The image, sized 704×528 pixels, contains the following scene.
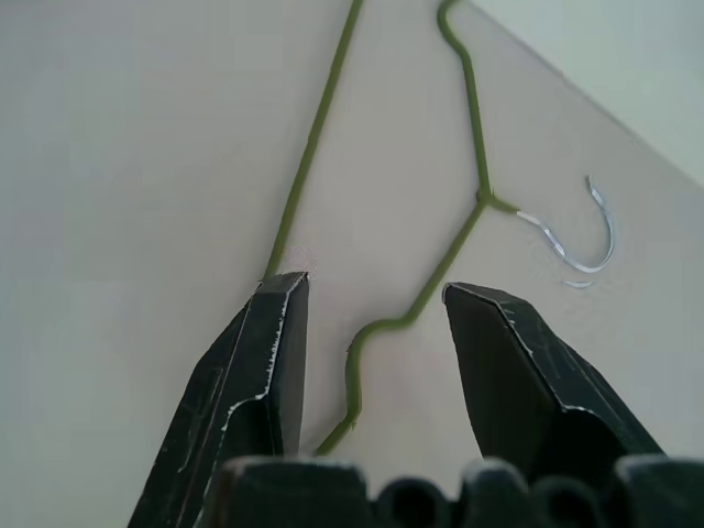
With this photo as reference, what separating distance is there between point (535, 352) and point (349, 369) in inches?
3.59

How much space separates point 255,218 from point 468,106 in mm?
134

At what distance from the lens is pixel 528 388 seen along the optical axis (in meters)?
0.065

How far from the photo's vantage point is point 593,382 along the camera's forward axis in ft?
0.207

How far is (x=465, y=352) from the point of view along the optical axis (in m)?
0.089

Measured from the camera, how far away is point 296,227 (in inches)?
6.54

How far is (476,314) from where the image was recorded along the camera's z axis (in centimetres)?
8.3

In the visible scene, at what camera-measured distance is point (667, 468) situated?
5.2 cm

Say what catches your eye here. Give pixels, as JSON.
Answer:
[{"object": "thin green wire hanger", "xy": [311, 142]}]

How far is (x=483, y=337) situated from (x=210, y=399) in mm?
49

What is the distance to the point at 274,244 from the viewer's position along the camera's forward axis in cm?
16.0

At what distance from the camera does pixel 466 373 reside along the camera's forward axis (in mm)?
89

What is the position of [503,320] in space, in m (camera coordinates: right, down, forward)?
(0.027, 0.010, 0.073)

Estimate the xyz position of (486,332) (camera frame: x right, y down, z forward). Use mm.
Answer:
(26, 13, 79)
